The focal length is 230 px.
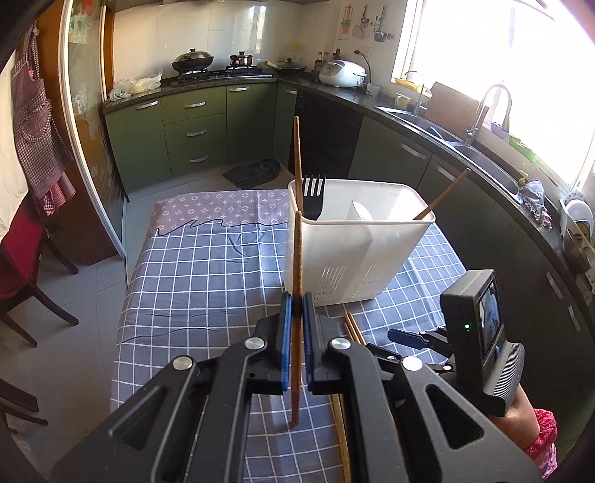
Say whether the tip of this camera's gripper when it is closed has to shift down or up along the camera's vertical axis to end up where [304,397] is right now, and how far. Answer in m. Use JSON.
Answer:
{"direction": "down", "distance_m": 0.138}

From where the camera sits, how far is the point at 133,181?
136.6cm

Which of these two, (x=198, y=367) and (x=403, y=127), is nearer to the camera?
(x=198, y=367)

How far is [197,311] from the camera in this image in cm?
27.1

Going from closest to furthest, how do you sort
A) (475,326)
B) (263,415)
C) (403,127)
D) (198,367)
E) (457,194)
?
(198,367)
(475,326)
(263,415)
(457,194)
(403,127)

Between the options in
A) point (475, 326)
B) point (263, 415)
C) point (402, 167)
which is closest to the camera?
point (475, 326)

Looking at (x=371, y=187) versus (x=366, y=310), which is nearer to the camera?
(x=371, y=187)

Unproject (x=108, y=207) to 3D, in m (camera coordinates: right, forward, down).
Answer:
(-1.093, 0.992, -0.210)

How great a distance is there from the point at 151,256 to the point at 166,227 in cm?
6.9

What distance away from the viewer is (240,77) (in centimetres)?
127.7

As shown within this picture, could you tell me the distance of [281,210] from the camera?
1.397 ft

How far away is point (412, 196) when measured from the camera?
9.12 inches

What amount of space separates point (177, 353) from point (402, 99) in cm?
155.3

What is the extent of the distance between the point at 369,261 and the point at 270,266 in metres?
0.156

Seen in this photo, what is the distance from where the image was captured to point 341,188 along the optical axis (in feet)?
0.752

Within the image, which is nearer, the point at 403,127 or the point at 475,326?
the point at 475,326

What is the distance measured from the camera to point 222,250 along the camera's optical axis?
0.346m

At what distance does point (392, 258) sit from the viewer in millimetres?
231

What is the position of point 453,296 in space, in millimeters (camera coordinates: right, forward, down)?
(114, 134, 38)

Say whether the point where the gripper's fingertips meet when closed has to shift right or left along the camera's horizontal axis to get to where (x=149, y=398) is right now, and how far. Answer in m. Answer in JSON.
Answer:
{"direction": "left", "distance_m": 0.044}

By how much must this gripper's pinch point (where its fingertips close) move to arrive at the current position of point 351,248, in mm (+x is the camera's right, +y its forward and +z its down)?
(51, 75, -30)

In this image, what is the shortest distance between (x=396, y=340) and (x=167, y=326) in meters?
0.294

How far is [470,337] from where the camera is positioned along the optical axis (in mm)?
118

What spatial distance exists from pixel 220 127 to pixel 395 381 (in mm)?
1792

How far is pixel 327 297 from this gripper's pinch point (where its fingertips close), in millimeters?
154

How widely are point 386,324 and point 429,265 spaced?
0.551 ft

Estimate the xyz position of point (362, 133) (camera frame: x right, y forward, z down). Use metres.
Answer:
(0.328, 1.005, -0.541)
